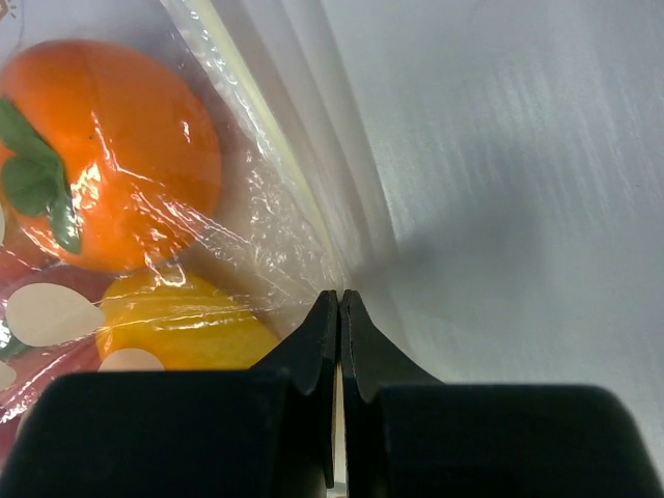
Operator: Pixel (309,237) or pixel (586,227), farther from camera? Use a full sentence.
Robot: Of pixel (309,237) and pixel (586,227), the more distant from the viewpoint is pixel (309,237).
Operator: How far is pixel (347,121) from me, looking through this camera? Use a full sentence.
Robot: The distance from the camera to pixel (347,121) comes out to 13 centimetres.
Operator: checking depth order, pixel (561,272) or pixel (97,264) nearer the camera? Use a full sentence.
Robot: Between pixel (561,272) and pixel (97,264), the one that comes first in depth is pixel (561,272).
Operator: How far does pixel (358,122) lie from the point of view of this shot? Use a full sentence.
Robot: Relative to the camera, pixel (358,122) sits at a depth of 13 centimetres.
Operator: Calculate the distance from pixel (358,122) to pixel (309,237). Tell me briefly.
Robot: From pixel (358,122) to pixel (309,237) it is 5 centimetres.
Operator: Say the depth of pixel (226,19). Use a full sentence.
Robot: In this image, the depth of pixel (226,19) is roughly 14 centimetres.
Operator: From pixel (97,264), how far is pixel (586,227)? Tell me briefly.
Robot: Straight-line distance, pixel (97,264) to pixel (586,227): 15 centimetres.
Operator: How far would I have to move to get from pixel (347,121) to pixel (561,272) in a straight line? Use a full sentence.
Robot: The direct distance between pixel (347,121) and pixel (561,272) works out to 8 centimetres.
